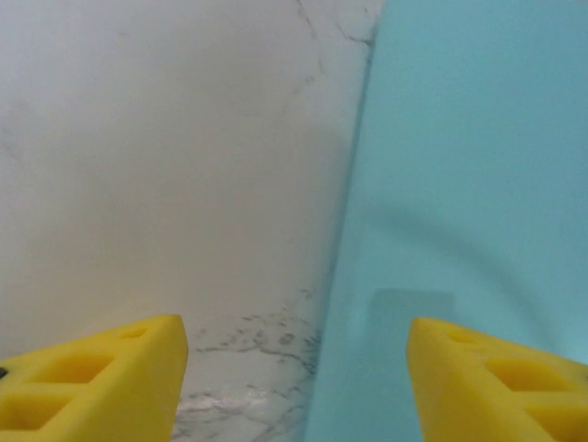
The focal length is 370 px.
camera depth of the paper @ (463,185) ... 6 inches.
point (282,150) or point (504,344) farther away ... Point (282,150).
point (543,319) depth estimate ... 6 inches.
